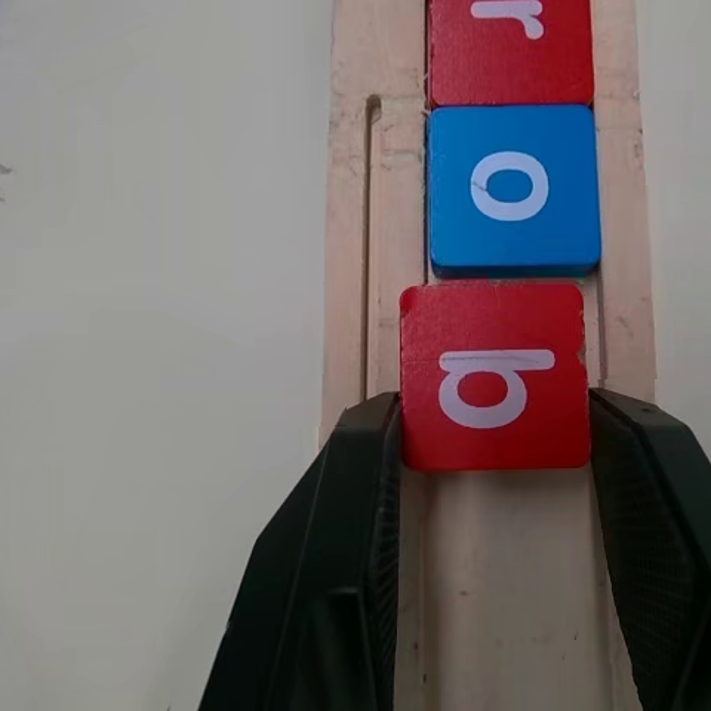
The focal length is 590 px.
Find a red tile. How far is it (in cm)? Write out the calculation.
Location: (495, 396)
Opposite edges: (493, 284), (496, 468)
Span in the image = sqrt((496 - 493)**2 + (468 - 284)**2) = 184 px
Physical span ~ 2.8 cm
Distance = focal length * physical span / span in the image = 590 * 2.8 / 184 = 9.0 cm
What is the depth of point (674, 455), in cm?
7.3
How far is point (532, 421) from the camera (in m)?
0.088
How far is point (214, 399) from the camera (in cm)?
12.8
